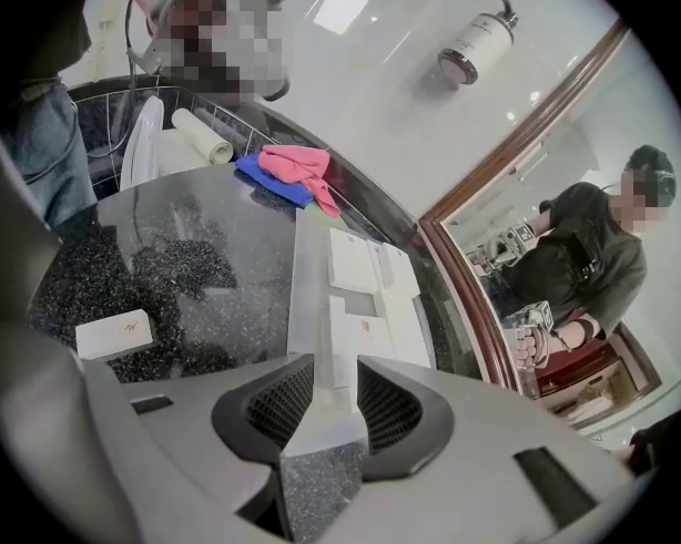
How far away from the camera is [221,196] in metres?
0.206

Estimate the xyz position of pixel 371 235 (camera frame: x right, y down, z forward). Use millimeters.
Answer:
(66, -79, 352)

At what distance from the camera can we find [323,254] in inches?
7.86

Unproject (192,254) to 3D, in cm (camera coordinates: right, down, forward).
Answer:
(-16.3, -1.9, 14.7)

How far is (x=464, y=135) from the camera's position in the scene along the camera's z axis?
18.0 cm

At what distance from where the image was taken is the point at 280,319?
0.552 ft

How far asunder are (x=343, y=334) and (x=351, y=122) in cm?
34.9

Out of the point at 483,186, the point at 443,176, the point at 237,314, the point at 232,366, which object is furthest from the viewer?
the point at 443,176

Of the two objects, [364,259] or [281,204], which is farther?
[281,204]

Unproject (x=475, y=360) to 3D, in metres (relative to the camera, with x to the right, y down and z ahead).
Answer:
(0.179, 0.118, 0.171)

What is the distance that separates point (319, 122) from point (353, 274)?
0.322 meters

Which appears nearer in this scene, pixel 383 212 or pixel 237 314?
pixel 237 314

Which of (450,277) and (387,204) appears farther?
(387,204)

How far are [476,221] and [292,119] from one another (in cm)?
41.7

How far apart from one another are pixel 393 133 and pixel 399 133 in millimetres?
12

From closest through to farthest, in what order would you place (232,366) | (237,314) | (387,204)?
1. (232,366)
2. (237,314)
3. (387,204)

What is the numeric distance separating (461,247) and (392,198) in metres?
0.153

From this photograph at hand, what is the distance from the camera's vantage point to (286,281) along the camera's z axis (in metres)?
0.197

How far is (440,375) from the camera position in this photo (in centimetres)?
7.7

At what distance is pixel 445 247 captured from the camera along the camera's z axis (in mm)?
238

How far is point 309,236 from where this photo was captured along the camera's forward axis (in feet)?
0.657

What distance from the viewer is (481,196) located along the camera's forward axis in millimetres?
198

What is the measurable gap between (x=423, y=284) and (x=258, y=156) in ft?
1.196
